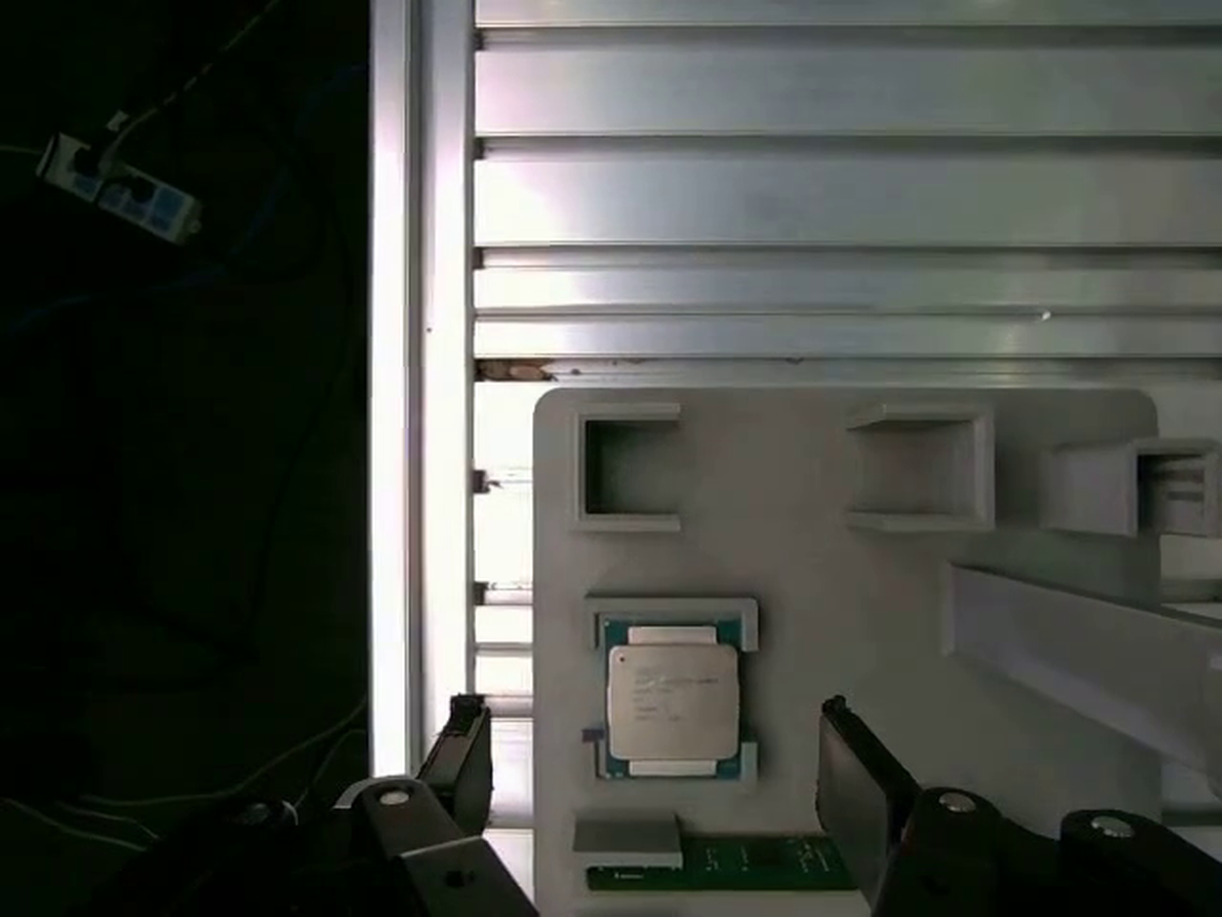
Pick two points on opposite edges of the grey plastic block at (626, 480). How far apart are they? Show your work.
Actual size ≈ 3.8 cm
Opposite edges: (626, 404), (626, 532)
Size in the image = 532 − 404 = 128 px
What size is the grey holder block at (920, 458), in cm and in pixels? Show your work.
Actual size ≈ 3.8 cm
Opposite edges: (920, 404), (920, 532)
Size in the image = 532 − 404 = 128 px
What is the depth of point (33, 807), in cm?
110.5
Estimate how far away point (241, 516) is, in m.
1.093
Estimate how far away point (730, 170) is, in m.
0.269
